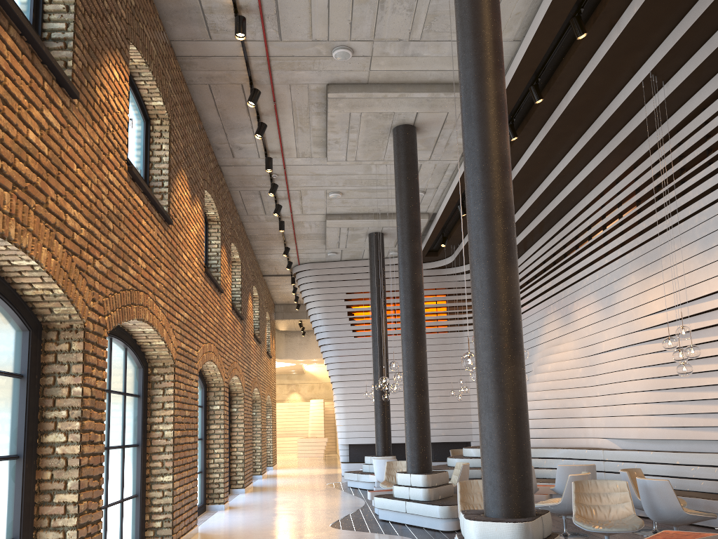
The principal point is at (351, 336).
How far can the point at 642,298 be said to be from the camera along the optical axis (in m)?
9.16

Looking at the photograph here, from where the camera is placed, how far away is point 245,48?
7770 millimetres

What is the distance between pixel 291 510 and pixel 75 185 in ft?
24.2

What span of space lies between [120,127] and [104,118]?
1.44ft

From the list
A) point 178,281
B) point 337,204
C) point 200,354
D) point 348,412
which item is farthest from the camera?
point 348,412

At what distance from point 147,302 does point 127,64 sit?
2288 mm

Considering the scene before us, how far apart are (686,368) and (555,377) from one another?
486 centimetres

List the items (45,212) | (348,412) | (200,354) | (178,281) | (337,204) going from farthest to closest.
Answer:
(348,412), (337,204), (200,354), (178,281), (45,212)

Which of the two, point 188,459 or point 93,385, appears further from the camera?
point 188,459

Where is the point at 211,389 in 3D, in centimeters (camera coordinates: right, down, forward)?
(-255, 97, 1122)

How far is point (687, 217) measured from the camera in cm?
808

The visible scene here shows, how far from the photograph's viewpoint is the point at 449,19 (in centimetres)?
734

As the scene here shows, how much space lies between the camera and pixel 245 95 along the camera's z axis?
8.89 meters

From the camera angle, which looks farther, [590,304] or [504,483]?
[590,304]

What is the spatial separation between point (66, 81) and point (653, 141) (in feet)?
25.5

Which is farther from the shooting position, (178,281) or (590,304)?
(590,304)

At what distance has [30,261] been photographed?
3.90 m

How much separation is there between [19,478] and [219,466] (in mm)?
6830

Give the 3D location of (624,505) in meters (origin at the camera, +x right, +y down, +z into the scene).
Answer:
(2.81, 1.74, 6.38)

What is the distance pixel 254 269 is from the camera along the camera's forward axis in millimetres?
16772

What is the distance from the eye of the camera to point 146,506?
7.25 m

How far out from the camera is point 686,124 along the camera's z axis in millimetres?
8199

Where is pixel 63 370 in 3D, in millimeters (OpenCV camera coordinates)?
(-2155, 257, 4621)
